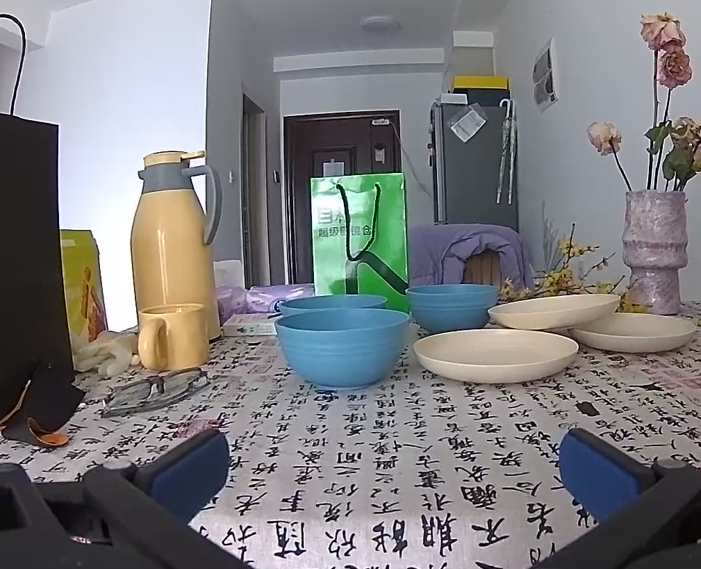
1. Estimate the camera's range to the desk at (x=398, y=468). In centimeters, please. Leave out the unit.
35.4
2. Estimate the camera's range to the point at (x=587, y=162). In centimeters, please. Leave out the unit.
212.7
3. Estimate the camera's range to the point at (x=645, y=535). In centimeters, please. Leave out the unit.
6.3
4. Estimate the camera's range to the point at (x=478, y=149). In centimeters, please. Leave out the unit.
342.8
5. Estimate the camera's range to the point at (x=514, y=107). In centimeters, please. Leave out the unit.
330.8
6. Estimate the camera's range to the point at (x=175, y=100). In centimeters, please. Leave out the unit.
305.4
